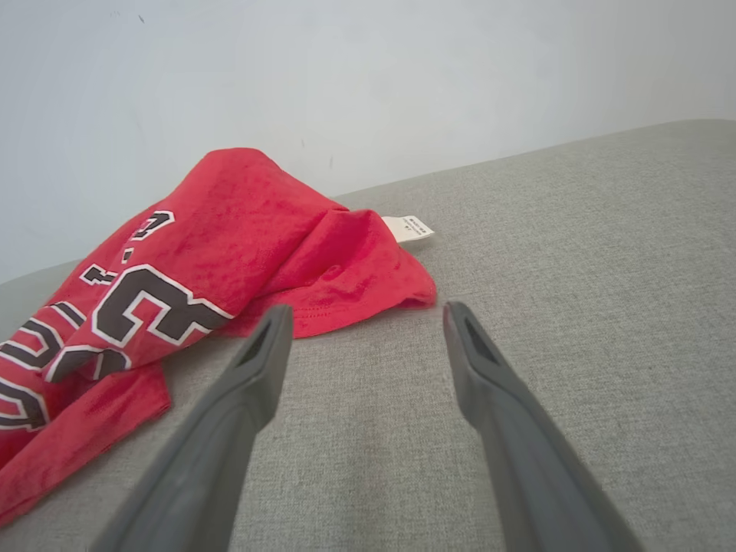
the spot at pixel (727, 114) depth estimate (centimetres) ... 52
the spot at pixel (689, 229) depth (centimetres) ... 22
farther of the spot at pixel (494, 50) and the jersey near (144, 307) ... spot at pixel (494, 50)
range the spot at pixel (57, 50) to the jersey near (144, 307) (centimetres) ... 58
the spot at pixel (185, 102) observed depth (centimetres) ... 58
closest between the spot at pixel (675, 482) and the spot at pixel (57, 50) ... spot at pixel (675, 482)
